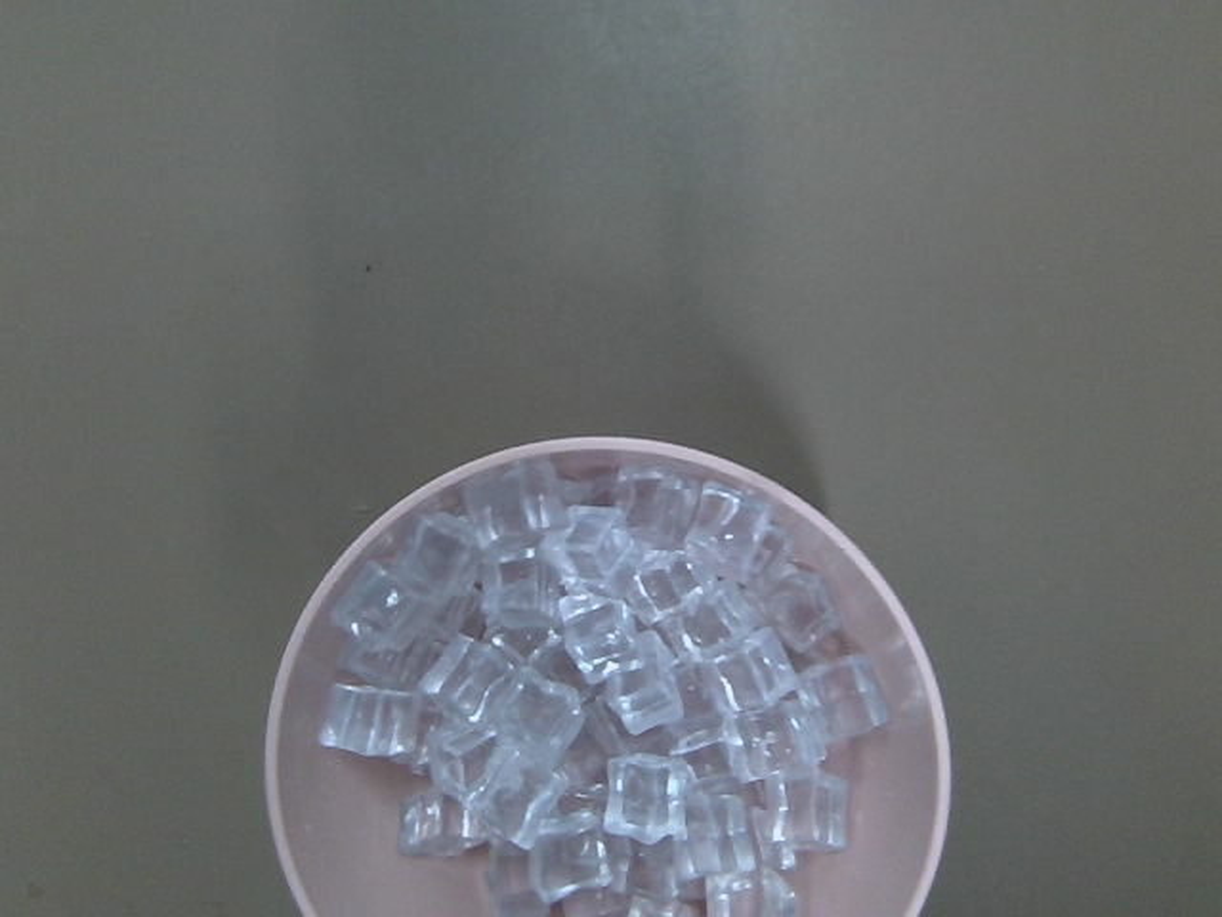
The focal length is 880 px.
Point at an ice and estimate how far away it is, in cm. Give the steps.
Location: (646, 784)
Edges: (642, 841), (652, 755)
Span in pixels = √((652 - 642)² + (841 - 755)²) = 87 px
Real span ≈ 2.7 cm
Depth = focal length × real span / span in pixels = 880 × 2.7 / 87 = 27.3 cm
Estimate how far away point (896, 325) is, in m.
0.337
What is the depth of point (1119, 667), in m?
0.345
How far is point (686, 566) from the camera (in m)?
0.281
